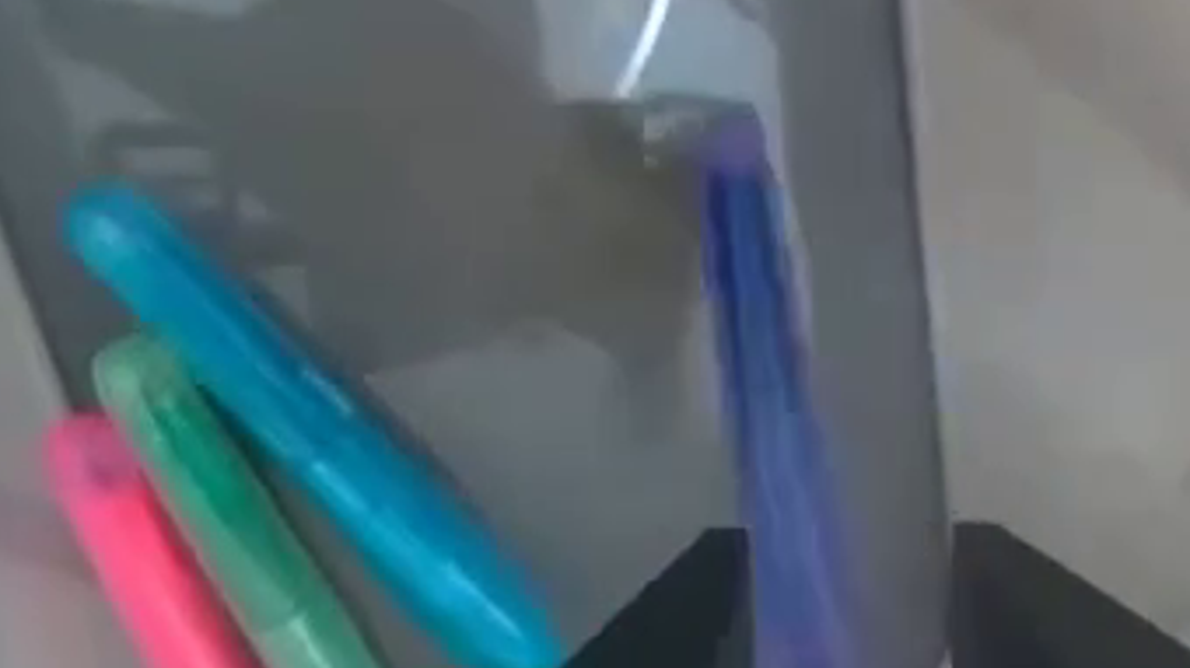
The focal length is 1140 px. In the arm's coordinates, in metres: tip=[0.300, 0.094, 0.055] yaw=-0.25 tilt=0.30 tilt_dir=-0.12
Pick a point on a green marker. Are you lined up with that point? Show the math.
Green marker: at (285, 582)
Going straight down, the gripper lands at: (684, 365)
Gap right in the image ≈ -0.059 m
Gap up in the image ≈ -0.023 m
Image right, in the arm's axes = (cos(yaw), sin(yaw)) = (cos(-0.25), sin(-0.25)) = (0.969, -0.247)
Image up, in the arm's axes = (-sin(yaw), cos(yaw)) = (0.247, 0.969)
Move = gap right × image right + gap up × image up = -0.059 × (0.969, -0.247) + (-0.023) × (0.247, 0.969) = (-0.063, -0.008) m
Goal = tip + move = (0.300, 0.094) + (-0.063, -0.008) = (0.237, 0.086) m
Length of the move = √((-0.063)² + (-0.008)²) = 0.064 m
Lined up (within 0.02 m)? 0.064 ≥ 0.02, so no
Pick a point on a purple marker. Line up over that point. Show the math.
Purple marker: at (775, 407)
Going straight down, the gripper lands at: (684, 365)
Gap right in the image ≈ 0.013 m
Gap up in the image ≈ -0.007 m
Image right, in the arm's axes = (cos(yaw), sin(yaw)) = (cos(-0.25), sin(-0.25)) = (0.969, -0.247)
Image up, in the arm's axes = (-sin(yaw), cos(yaw)) = (0.247, 0.969)
Move = gap right × image right + gap up × image up = 0.013 × (0.969, -0.247) + (-0.007) × (0.247, 0.969) = (0.011, -0.010) m
Goal = tip + move = (0.300, 0.094) + (0.011, -0.010) = (0.311, 0.084) m
Length of the move = √(0.011² + (-0.010)²) = 0.015 m
Already lined up (within 0.02 m)? 0.015 < 0.02, so yes
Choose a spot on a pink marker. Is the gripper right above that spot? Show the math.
Pink marker: at (162, 599)
Going straight down, the gripper lands at: (684, 365)
Gap right in the image ≈ -0.074 m
Gap up in the image ≈ -0.024 m
Image right, in the arm's axes = (cos(yaw), sin(yaw)) = (cos(-0.25), sin(-0.25)) = (0.969, -0.247)
Image up, in the arm's axes = (-sin(yaw), cos(yaw)) = (0.247, 0.969)
Move = gap right × image right + gap up × image up = -0.074 × (0.969, -0.247) + (-0.024) × (0.247, 0.969) = (-0.078, -0.005) m
Goal = tip + move = (0.300, 0.094) + (-0.078, -0.005) = (0.222, 0.089) m
Length of the move = √((-0.078)² + (-0.005)²) = 0.078 m
Lined up (within 0.02 m)? 0.078 ≥ 0.02, so no
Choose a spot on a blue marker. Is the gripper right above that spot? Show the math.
Blue marker: at (302, 424)
Going straight down, the gripper lands at: (684, 365)
Gap right in the image ≈ -0.054 m
Gap up in the image ≈ -0.001 m
Image right, in the arm's axes = (cos(yaw), sin(yaw)) = (cos(-0.25), sin(-0.25)) = (0.969, -0.247)
Image up, in the arm's axes = (-sin(yaw), cos(yaw)) = (0.247, 0.969)
Move = gap right × image right + gap up × image up = -0.054 × (0.969, -0.247) + (-0.001) × (0.247, 0.969) = (-0.053, 0.012) m
Goal = tip + move = (0.300, 0.094) + (-0.053, 0.012) = (0.247, 0.106) m
Length of the move = √((-0.053)² + 0.012²) = 0.054 m
Lined up (within 0.02 m)? 0.054 ≥ 0.02, so no
